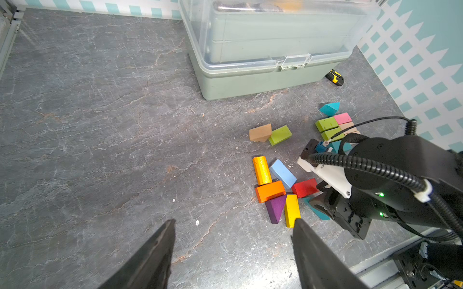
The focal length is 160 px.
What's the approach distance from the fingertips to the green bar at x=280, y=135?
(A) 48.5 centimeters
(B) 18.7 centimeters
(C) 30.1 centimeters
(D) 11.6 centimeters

C

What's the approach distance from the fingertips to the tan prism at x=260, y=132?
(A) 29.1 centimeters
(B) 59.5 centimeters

A

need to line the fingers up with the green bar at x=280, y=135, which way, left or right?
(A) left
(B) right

B

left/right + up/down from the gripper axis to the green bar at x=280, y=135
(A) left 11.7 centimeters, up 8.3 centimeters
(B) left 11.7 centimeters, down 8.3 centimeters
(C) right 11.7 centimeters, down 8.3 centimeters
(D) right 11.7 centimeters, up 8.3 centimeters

C

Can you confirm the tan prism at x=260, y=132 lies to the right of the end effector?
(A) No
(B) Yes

B

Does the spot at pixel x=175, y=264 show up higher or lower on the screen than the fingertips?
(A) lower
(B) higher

A

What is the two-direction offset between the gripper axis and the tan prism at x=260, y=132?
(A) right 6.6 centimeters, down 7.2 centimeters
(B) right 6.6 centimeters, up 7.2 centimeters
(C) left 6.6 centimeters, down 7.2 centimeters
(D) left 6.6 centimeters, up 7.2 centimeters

A

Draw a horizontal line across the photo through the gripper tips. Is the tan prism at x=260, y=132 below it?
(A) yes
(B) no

B

